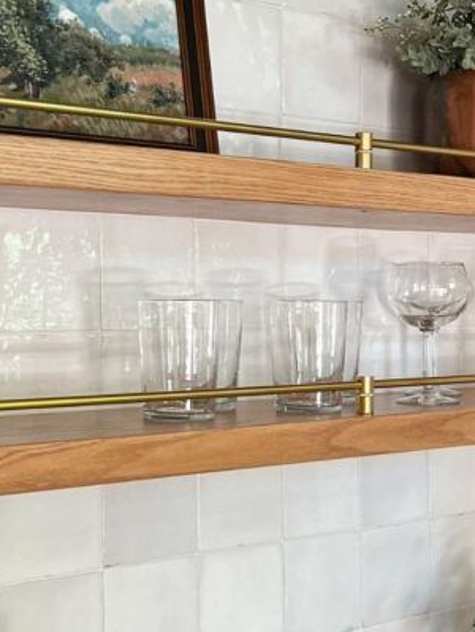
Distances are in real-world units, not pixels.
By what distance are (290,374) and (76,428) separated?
0.27 metres

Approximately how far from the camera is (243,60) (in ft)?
4.78

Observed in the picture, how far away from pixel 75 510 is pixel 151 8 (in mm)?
539

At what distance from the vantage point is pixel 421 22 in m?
1.60

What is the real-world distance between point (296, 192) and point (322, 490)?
469mm

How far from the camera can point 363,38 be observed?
1.57m

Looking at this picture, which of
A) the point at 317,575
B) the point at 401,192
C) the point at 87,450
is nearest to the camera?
the point at 87,450

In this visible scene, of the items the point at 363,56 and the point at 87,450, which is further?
the point at 363,56

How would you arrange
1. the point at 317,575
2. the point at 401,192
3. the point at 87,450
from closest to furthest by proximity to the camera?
the point at 87,450 < the point at 401,192 < the point at 317,575

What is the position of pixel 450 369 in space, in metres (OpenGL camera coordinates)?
(0.28, -0.07, -1.65)

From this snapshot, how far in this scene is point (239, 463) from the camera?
1.15 meters

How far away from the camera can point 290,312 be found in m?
1.30

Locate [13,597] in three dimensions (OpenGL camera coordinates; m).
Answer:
(-0.23, -0.29, -1.28)

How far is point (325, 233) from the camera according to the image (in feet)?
5.00

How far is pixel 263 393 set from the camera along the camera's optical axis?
1145 mm

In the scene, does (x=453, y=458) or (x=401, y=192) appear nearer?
(x=401, y=192)

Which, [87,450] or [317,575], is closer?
[87,450]

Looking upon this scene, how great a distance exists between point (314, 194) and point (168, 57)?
0.25 metres

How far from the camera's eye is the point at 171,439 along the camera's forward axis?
1101mm

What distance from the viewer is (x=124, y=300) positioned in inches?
53.3

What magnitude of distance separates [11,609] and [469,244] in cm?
78

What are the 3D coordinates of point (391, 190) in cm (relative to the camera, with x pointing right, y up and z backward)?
(16, 13, -129)

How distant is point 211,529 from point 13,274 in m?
0.38
